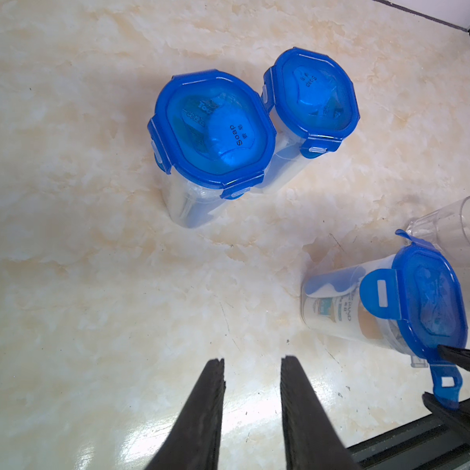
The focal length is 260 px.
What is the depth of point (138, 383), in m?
0.253
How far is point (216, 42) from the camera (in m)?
0.378
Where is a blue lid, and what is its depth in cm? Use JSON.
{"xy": [211, 129], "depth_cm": 17.8}
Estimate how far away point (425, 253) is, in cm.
21.3
